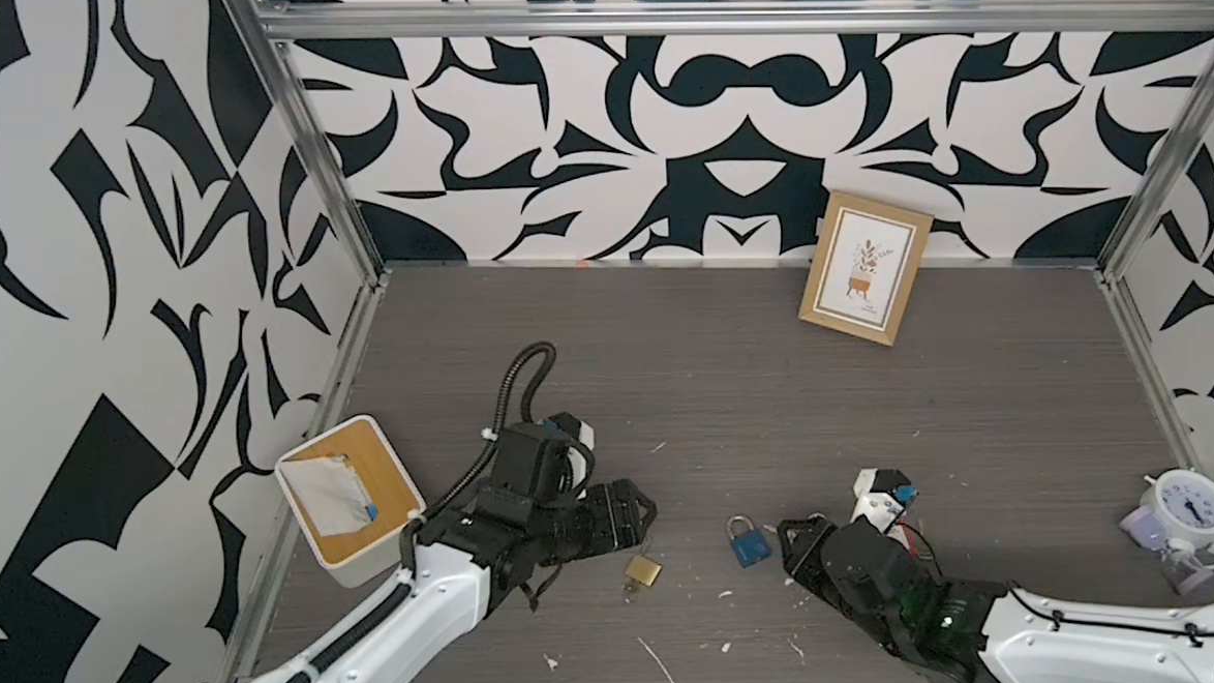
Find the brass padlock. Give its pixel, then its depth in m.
(645, 570), 0.923 m
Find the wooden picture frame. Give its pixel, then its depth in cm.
(859, 276), 112.8 cm
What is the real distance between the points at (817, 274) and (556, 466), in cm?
56.4
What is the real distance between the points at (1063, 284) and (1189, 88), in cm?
32.7
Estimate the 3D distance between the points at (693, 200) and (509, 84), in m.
0.304
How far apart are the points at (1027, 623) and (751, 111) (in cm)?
74.8
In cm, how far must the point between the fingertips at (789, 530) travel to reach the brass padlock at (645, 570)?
18.4
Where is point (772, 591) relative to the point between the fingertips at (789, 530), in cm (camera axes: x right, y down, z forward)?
-1.4, 8.1, 4.6
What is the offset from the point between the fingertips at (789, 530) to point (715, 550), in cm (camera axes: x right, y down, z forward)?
-8.1, 4.0, 7.1
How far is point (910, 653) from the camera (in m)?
0.643
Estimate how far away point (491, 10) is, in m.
0.968
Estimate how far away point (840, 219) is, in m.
1.106
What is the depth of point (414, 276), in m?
1.244
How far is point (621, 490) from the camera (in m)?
0.791
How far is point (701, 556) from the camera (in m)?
0.926
